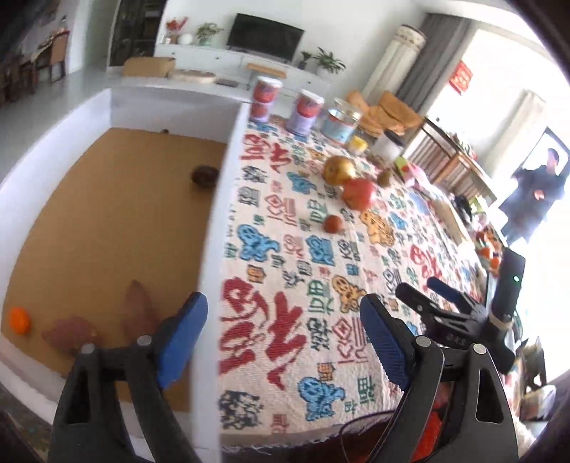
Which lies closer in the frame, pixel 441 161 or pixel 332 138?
pixel 332 138

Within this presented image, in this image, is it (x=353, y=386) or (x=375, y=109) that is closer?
(x=353, y=386)

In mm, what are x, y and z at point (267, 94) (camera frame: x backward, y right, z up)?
(-458, -35, 345)

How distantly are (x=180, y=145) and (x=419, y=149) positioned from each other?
2.544 metres

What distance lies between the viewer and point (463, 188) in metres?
2.439

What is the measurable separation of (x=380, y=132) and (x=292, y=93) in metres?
1.322

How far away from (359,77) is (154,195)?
311.1 cm

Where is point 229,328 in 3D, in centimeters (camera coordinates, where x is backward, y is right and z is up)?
(-21.7, -5.6, -10.0)

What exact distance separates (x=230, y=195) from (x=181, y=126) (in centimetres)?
28.4

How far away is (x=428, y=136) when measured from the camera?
187.2 cm

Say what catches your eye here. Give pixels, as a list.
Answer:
- red sign (460, 77)

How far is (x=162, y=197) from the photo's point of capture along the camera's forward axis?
10.93 inches

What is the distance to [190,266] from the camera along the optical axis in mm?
238

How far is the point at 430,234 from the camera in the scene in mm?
506

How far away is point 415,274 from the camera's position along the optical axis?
0.383 meters

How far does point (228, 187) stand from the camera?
0.198 m

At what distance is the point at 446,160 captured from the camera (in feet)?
5.388

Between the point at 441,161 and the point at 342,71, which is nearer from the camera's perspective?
the point at 441,161
